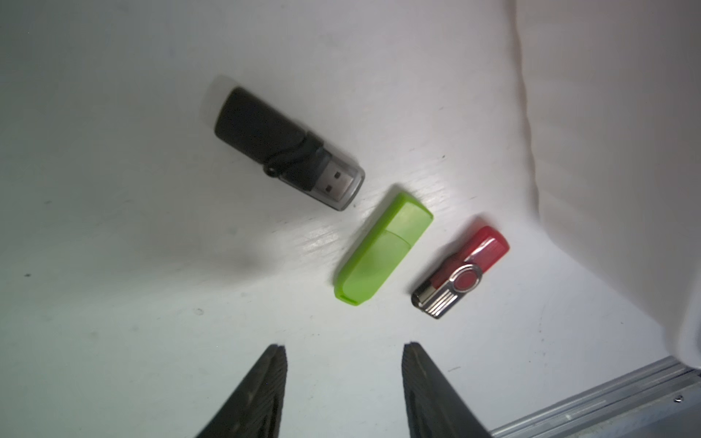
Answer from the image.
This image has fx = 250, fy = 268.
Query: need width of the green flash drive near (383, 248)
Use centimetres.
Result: 2.1 centimetres
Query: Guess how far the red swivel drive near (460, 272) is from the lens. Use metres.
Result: 0.123 metres
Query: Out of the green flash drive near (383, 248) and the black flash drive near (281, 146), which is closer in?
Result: The black flash drive
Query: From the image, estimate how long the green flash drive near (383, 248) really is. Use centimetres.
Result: 5.9 centimetres
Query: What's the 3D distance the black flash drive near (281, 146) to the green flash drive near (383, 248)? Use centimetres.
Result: 5.9 centimetres
